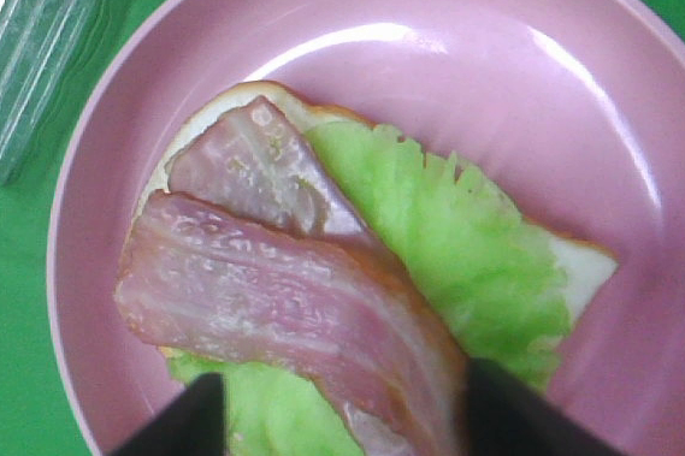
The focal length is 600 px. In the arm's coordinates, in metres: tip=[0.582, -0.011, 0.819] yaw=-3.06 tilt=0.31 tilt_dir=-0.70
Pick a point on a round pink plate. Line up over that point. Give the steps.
Round pink plate: at (560, 88)
Going straight down, the gripper lands at: (368, 343)
Gap right in the picture: about 0.050 m
Gap up in the picture: about 0.071 m
Picture right, in the arm's axes = (cos(yaw), sin(yaw)) = (cos(-3.06), sin(-3.06)) = (-0.997, -0.082)
Picture up, in the arm's axes = (-sin(yaw), cos(yaw)) = (0.082, -0.997)
Move = gap right * picture right + gap up * picture up = 0.050 * (-0.997, -0.082) + 0.071 * (0.082, -0.997) = (-0.044, -0.075) m
Target = tip + move = (0.582, -0.011) + (-0.044, -0.075) = (0.538, -0.086) m
Distance to move = sqrt((-0.044)^2 + (-0.075)^2) = 0.087 m
Lined up before moving (within 0.02 m)? 0.087 >= 0.02, so no
